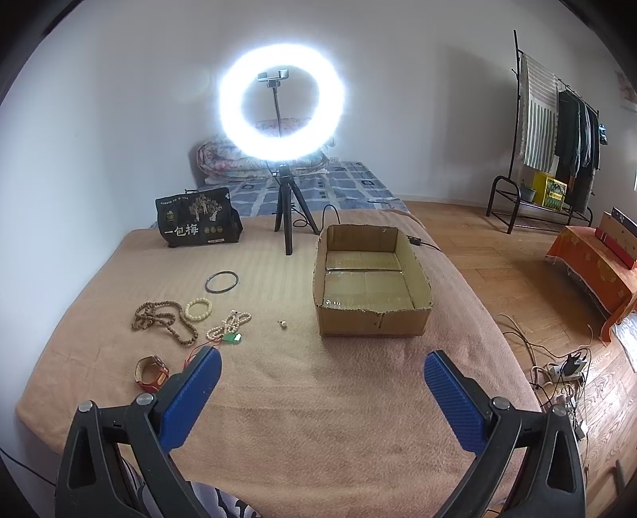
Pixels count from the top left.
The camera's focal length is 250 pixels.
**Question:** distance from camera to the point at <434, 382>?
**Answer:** ~9.2 cm

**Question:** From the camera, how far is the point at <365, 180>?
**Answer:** ~116.5 cm

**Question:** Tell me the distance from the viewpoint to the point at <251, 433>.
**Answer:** ~23.8 cm

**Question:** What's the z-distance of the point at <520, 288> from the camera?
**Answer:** ~91.2 cm

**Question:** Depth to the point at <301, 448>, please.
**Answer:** ~22.4 cm

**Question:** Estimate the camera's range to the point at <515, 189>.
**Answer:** ~148.2 cm

